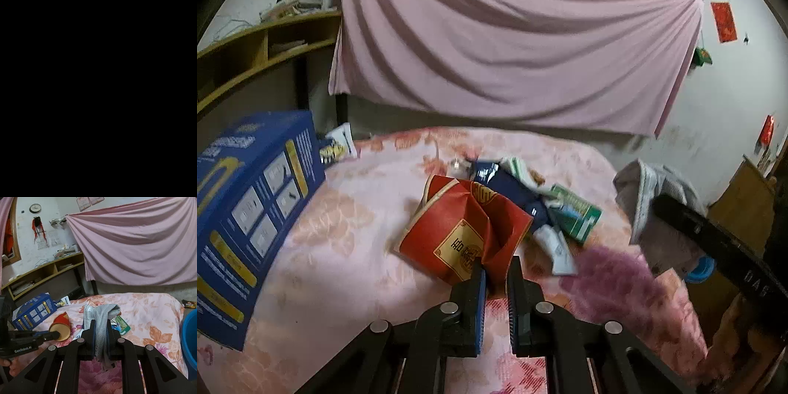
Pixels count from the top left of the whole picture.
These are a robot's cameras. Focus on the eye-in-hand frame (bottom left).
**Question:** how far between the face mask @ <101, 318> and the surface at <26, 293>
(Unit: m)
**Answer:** 0.809 meters.

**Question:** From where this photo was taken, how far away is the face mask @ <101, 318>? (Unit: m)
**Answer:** 0.109 meters.

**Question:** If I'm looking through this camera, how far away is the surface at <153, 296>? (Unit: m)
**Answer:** 0.272 meters.

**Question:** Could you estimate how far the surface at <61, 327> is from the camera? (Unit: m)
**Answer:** 0.189 meters.

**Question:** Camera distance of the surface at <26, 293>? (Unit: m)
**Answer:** 0.627 meters.

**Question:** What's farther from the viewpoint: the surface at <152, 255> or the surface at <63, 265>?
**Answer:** The surface at <63, 265>.

